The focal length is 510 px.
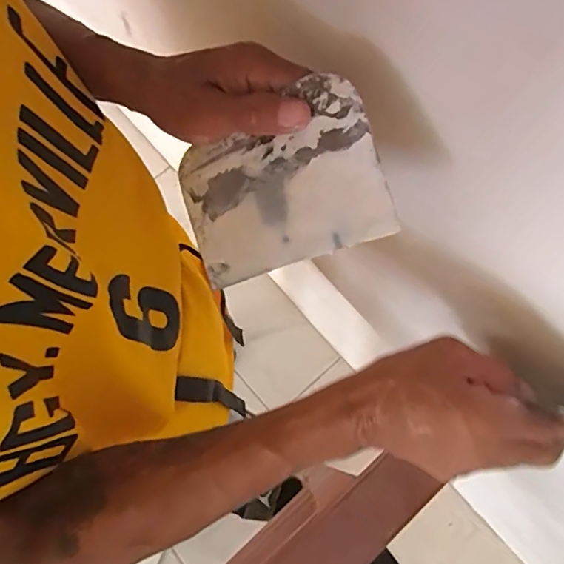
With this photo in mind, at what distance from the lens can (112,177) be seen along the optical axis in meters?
0.364

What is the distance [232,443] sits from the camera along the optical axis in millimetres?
316

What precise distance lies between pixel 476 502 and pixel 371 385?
43.95 inches

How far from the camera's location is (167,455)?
0.327 m

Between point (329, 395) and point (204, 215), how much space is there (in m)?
0.141

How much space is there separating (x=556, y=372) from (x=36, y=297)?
12.73 inches

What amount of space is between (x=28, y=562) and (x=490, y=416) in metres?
0.270

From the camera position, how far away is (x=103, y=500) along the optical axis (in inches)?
12.07

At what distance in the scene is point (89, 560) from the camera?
30.3cm

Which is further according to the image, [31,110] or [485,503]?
[485,503]

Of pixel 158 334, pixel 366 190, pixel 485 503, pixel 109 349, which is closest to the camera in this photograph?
pixel 366 190

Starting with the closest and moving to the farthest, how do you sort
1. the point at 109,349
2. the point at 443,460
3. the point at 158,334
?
1. the point at 443,460
2. the point at 109,349
3. the point at 158,334

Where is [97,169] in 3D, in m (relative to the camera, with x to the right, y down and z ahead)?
(-0.126, -0.077, 0.345)

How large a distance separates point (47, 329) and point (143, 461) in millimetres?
104

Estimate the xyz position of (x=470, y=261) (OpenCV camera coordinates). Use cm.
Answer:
(12.9, -1.4, 34.8)

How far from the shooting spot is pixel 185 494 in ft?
1.030

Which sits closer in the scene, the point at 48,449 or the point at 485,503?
the point at 48,449

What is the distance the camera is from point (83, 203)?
1.095ft

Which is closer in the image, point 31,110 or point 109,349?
point 31,110

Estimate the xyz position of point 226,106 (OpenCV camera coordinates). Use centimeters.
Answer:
(-3.1, -9.7, 28.0)

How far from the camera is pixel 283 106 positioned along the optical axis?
272 mm

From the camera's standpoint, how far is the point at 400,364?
0.310 m
